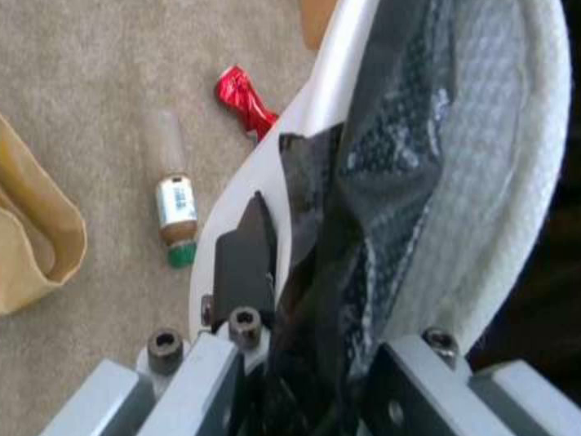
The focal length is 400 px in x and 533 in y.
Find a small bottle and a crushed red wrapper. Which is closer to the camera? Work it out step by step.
Small bottle: pixel (170, 180), depth ≈ 55.2 cm
Crushed red wrapper: pixel (235, 90), depth ≈ 67.8 cm
Comparison: 55.2 < 67.8
Closer: small bottle
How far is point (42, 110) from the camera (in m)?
0.511
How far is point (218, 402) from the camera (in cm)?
8.0
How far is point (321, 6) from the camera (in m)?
0.896
